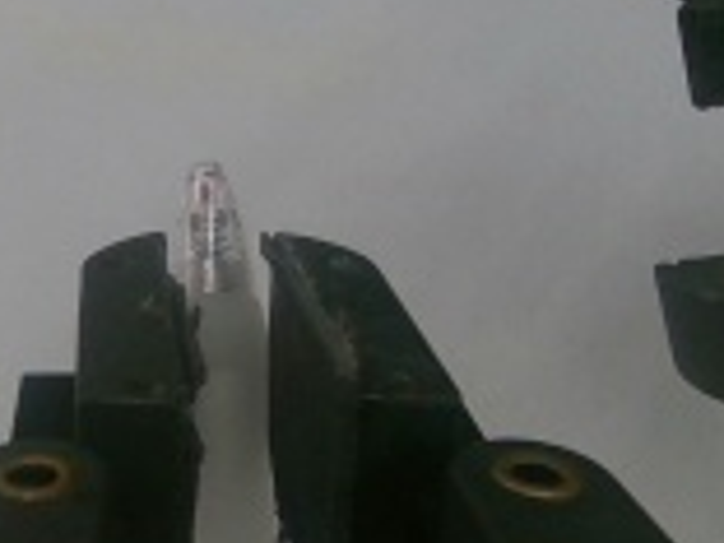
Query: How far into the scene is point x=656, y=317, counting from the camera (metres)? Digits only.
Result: 0.253
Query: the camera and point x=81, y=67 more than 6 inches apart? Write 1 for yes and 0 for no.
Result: 1
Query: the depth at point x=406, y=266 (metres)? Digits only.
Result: 0.241
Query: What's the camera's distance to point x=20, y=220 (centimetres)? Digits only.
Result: 21.7
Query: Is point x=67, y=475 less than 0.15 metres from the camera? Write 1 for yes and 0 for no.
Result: 1
